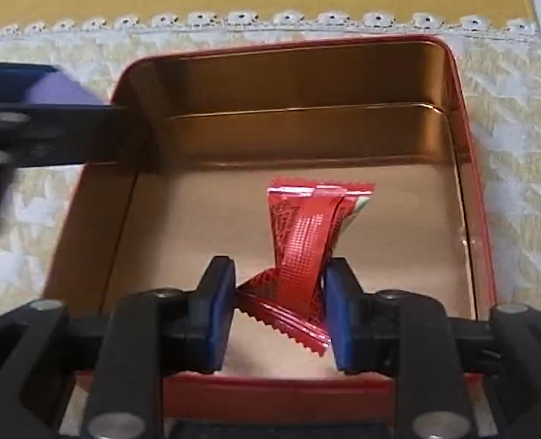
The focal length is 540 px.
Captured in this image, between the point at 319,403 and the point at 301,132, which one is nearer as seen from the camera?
the point at 319,403

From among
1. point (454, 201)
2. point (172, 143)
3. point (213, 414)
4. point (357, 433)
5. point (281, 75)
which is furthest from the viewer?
point (172, 143)

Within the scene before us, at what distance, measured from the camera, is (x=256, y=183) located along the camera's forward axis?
312 millimetres

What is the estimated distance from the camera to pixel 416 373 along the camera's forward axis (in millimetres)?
74

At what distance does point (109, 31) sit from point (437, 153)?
0.298 metres

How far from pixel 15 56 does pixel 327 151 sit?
317mm

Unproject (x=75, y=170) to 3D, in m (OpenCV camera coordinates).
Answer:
(-0.131, -0.031, 0.353)

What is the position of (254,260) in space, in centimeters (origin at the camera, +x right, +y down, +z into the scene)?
(-0.8, 2.1, 28.6)

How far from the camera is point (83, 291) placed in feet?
0.859

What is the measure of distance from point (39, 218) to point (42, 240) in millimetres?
20

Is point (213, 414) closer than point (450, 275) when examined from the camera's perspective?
Yes

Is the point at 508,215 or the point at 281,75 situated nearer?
the point at 508,215

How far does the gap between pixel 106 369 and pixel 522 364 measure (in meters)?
0.059

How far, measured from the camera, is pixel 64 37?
0.447m

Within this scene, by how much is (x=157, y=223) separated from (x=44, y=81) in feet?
0.469

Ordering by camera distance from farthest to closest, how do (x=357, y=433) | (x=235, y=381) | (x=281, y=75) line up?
1. (x=281, y=75)
2. (x=235, y=381)
3. (x=357, y=433)

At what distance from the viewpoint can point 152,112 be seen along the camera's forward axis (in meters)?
0.333

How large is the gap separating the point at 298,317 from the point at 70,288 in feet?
0.484

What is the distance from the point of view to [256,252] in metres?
0.289

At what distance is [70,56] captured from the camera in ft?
1.405

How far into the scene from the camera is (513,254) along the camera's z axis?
26.1 centimetres

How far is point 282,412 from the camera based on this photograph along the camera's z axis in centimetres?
21.1

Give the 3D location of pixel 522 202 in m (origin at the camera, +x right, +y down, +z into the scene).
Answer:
(0.136, -0.006, 0.276)
